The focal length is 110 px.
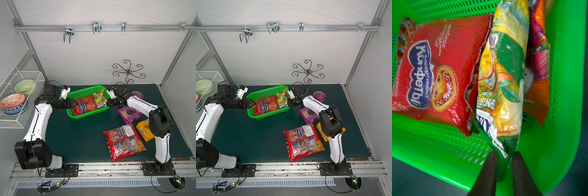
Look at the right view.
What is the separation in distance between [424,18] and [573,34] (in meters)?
0.309

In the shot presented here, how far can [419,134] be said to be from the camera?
0.191 meters

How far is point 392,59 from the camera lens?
26.4 centimetres

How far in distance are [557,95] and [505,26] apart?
75 millimetres

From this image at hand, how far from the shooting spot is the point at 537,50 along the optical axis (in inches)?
4.66

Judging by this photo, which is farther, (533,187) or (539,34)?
(539,34)

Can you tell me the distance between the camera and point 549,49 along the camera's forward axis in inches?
4.44

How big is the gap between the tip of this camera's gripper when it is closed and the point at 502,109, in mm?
43

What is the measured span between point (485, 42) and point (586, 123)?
0.186m

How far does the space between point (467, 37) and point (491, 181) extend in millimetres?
172

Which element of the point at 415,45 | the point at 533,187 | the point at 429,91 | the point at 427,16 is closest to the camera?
the point at 533,187

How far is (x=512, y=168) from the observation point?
0.077m

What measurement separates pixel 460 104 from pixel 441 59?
0.259ft

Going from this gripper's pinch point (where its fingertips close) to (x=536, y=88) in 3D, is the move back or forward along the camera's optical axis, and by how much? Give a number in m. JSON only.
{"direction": "forward", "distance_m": 0.030}

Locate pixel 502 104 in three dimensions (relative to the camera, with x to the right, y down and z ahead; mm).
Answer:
(11, 4, 85)

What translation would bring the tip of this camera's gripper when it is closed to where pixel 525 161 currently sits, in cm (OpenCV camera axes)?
(2.8, 1.1, 1.6)

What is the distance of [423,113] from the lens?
203 mm

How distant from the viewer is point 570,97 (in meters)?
0.087

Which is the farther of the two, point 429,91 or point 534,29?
point 429,91

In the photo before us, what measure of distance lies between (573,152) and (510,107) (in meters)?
0.057

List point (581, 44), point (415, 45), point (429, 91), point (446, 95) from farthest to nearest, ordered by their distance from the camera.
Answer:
1. point (415, 45)
2. point (429, 91)
3. point (446, 95)
4. point (581, 44)

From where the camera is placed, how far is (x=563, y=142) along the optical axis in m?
0.086

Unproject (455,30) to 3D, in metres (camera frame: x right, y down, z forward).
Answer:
(-0.055, -0.104, 0.184)

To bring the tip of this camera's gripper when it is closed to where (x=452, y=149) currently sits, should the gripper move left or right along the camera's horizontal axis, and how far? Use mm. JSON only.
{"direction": "left", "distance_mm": 57}

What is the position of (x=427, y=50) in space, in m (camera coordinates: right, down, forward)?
(-0.109, -0.078, 0.202)

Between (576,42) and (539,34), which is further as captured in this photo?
(539,34)

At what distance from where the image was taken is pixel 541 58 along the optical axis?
117mm
